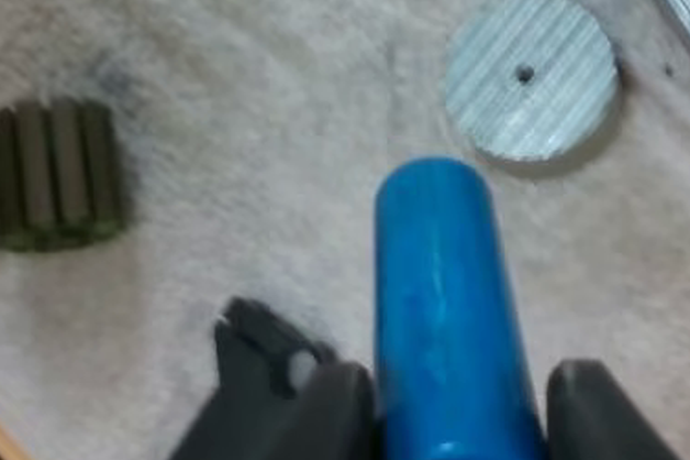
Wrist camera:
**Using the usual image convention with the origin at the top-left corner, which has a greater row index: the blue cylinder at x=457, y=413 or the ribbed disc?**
the blue cylinder

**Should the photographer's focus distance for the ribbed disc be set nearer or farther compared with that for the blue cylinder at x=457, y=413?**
farther

